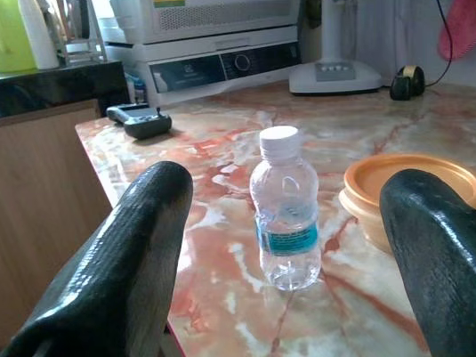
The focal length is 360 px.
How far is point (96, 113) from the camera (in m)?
1.09
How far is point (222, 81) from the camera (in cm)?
115.6
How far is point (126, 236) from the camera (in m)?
0.07
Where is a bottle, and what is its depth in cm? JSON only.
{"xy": [284, 210], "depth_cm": 27.2}
